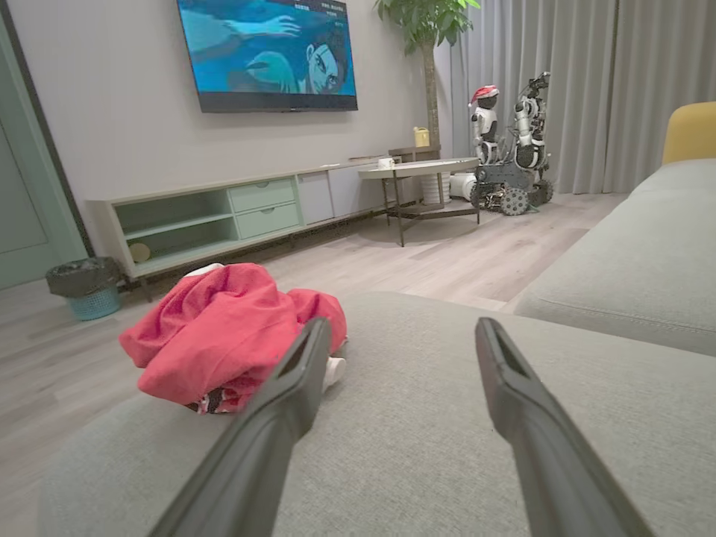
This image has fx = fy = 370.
Can you tell if the spot at pixel (412, 167) is closer to the camera than the spot at pixel (591, 424)? Yes or no?
Answer: No.
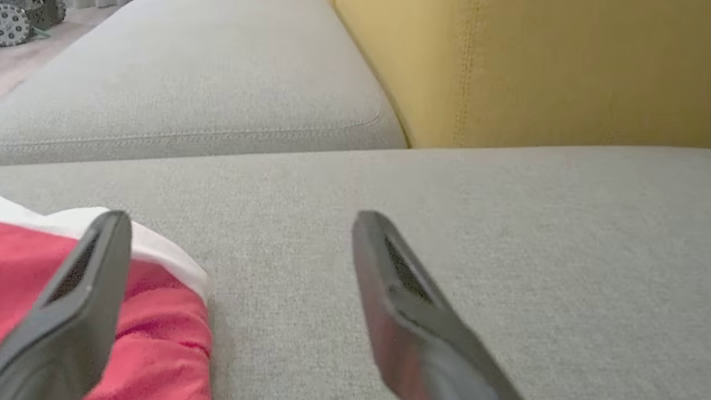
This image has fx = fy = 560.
Can you tell if the spot at pixel (526, 277) is closer to the camera than the spot at pixel (146, 342)? Yes or no?
Answer: No.
